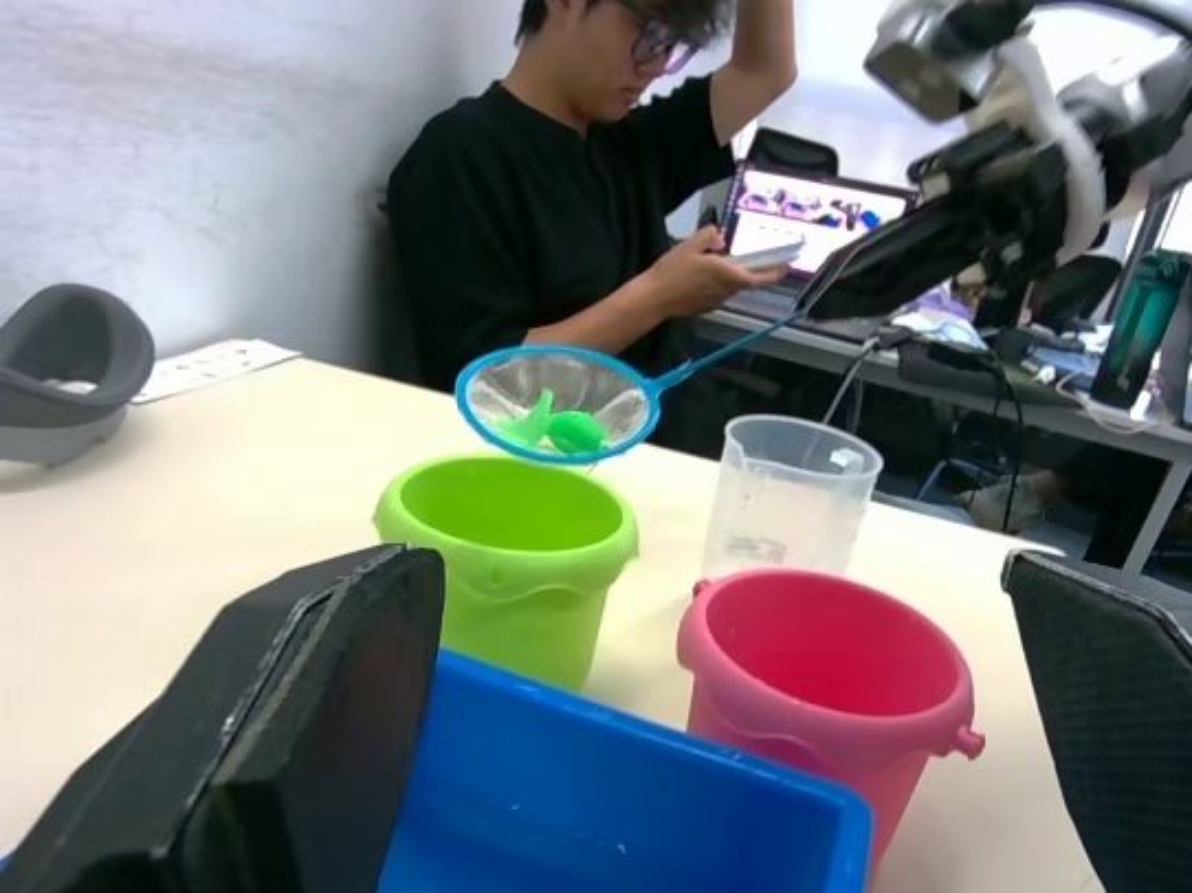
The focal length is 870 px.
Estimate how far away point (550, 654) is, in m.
0.391
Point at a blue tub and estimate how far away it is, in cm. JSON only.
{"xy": [608, 885], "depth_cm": 30.3}
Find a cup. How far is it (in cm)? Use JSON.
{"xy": [799, 478], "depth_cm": 51.1}
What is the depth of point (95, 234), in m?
0.707
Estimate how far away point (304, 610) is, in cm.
7.3
